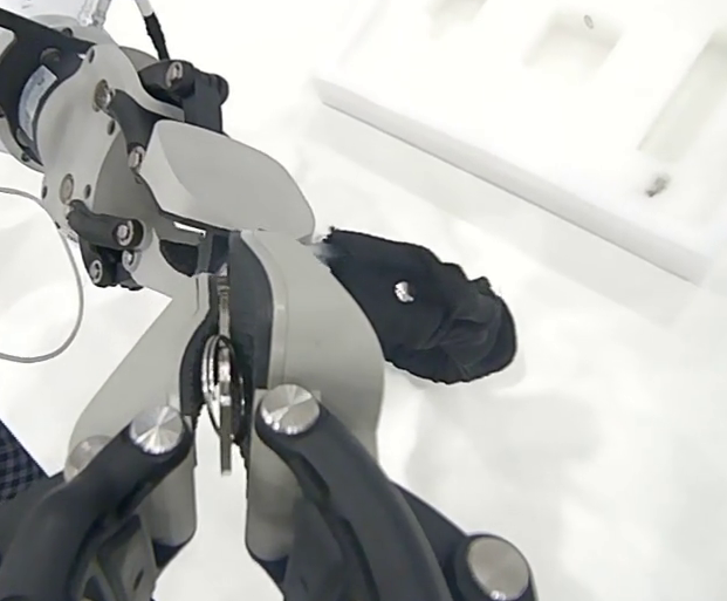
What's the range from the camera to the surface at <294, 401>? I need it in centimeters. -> 8.7 cm
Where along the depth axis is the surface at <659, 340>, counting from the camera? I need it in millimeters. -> 385 mm
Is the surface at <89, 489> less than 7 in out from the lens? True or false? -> true
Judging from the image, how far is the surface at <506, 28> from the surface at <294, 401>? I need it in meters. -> 0.418 m
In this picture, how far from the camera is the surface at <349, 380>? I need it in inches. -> 3.9 in
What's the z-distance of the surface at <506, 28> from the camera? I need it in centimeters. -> 42.5 cm
